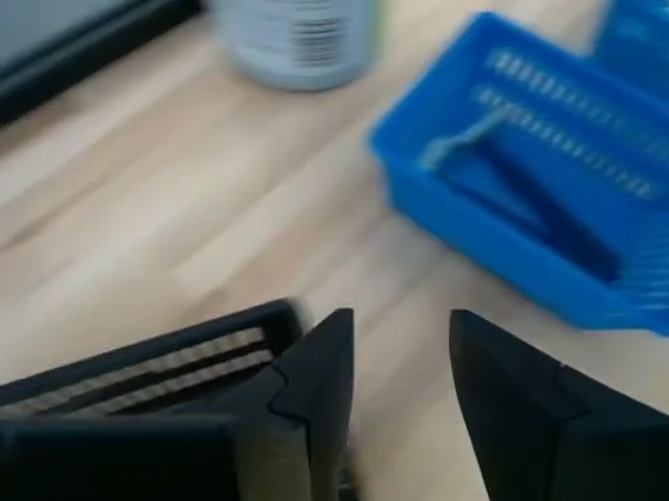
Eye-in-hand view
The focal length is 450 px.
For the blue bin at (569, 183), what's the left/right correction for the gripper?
11.0 cm right
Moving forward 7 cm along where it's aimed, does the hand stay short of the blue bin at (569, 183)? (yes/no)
Yes
